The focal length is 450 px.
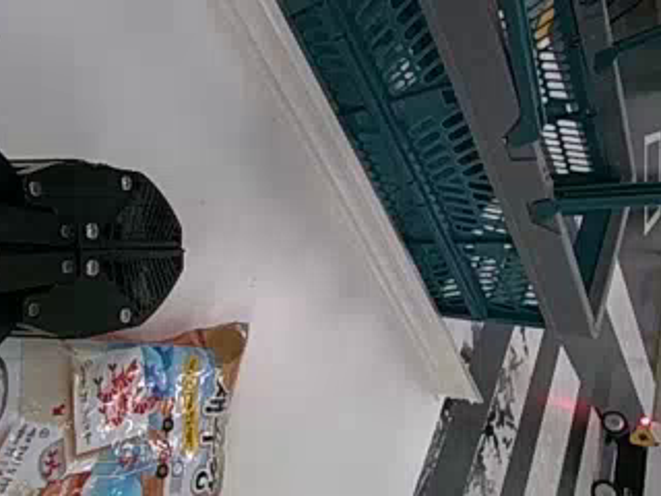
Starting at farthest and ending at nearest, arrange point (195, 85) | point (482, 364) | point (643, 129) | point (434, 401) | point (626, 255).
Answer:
point (643, 129), point (626, 255), point (482, 364), point (434, 401), point (195, 85)

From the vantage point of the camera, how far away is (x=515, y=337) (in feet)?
8.07

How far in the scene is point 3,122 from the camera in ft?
0.65

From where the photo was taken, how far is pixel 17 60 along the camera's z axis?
0.656ft

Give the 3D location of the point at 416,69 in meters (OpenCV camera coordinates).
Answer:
(0.049, -0.103, 0.259)

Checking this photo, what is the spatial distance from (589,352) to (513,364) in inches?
56.39

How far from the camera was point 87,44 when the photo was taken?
222 mm

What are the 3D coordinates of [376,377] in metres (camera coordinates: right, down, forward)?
(0.040, 0.112, 0.391)

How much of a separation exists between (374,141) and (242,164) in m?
0.09

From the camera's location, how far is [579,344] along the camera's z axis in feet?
10.80

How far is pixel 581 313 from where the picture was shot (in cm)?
31.2

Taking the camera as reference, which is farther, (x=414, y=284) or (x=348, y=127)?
(x=414, y=284)

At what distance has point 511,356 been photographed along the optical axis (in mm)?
2417

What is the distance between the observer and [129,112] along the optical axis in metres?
0.24

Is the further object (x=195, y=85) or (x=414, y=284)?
(x=414, y=284)

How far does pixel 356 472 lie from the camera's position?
0.37 metres

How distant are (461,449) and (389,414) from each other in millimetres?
1881

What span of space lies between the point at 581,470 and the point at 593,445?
0.34 m

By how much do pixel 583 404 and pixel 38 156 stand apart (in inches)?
154.27

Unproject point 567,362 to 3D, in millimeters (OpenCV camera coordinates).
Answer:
(1616, 785, 3089)

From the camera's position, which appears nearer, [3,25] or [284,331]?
[3,25]

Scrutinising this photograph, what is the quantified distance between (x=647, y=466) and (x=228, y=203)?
167.47 inches

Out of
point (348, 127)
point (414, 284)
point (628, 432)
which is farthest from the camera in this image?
point (628, 432)
